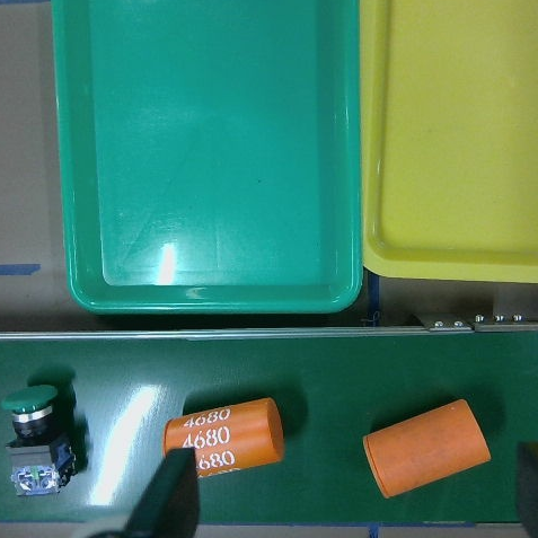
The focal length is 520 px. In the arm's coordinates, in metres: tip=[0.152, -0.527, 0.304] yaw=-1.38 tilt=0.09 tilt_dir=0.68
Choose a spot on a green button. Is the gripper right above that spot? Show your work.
Green button: at (35, 397)
Where the gripper would land: (346, 334)
Error right in the picture: about -0.239 m
Error up in the picture: about -0.044 m
Picture right, in the arm's axes = (cos(yaw), sin(yaw)) = (cos(-1.38), sin(-1.38)) = (0.190, -0.982)
Picture up, in the arm's axes = (-sin(yaw), cos(yaw)) = (0.982, 0.190)
Move = error right * picture right + error up * picture up = -0.239 * (0.190, -0.982) + (-0.044) * (0.982, 0.190) = (-0.089, 0.226) m
Goal = tip + move = (0.152, -0.527) + (-0.089, 0.226) = (0.063, -0.301) m
Distance to move = sqrt((-0.089)^2 + 0.226^2) = 0.243 m
Lined up (within 0.02 m)? 0.243 >= 0.02, so no
